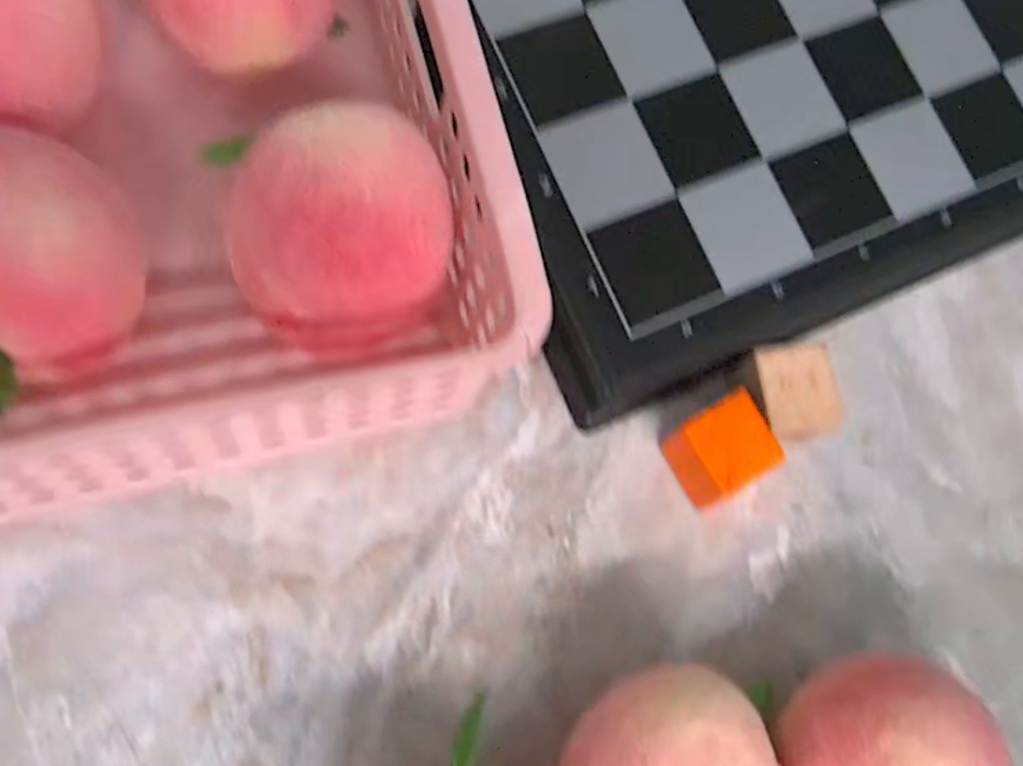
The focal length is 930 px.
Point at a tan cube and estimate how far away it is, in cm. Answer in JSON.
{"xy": [793, 371], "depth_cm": 34.9}
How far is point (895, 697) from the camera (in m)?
0.291
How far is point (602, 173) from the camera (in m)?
0.345
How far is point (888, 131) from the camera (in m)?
0.372
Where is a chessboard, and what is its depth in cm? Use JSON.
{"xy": [838, 55], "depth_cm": 37.8}
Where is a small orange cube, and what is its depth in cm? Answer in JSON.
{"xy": [719, 452], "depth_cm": 34.1}
